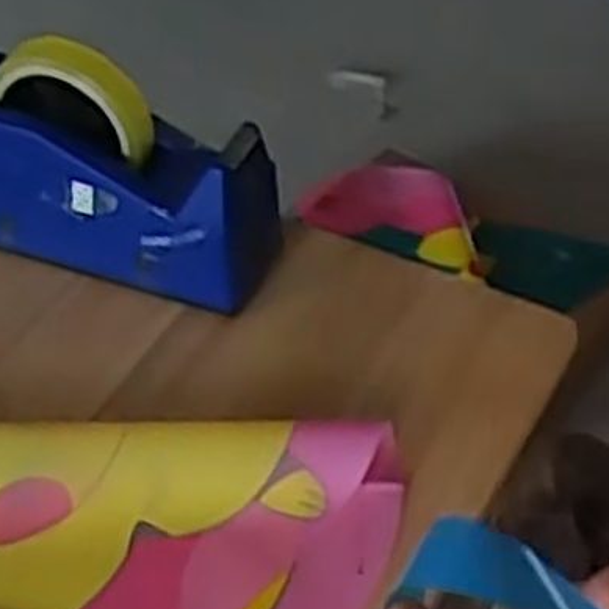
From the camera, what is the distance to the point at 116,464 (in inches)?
24.83

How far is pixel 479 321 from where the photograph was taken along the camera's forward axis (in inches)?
28.78

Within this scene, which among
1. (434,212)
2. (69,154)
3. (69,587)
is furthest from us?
(434,212)

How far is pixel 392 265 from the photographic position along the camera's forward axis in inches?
29.89

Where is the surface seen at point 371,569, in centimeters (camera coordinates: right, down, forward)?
(3.2, 12.8, 60.2)

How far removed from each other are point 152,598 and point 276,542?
0.067 metres

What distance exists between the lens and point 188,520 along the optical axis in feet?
2.054

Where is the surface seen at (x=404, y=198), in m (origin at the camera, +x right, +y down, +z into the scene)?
(0.120, -0.127, 1.515)

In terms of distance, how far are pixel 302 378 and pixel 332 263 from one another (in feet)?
0.267

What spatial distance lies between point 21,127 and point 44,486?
202 mm

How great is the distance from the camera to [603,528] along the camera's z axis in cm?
60.1

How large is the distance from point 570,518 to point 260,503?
15.3 centimetres

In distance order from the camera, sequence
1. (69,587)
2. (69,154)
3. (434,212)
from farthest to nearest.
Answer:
(434,212)
(69,154)
(69,587)

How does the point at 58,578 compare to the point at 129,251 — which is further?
the point at 129,251

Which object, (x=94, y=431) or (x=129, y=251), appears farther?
(x=129, y=251)

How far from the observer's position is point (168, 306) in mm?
729

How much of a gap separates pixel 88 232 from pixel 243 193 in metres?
0.099

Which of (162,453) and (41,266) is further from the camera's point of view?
(41,266)

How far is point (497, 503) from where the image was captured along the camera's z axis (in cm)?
65.0

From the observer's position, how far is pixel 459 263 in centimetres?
145.9

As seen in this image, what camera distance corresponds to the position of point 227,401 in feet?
2.283

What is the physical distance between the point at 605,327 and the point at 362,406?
0.790m

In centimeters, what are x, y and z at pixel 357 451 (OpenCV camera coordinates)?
(2.7, 7.6, 64.4)
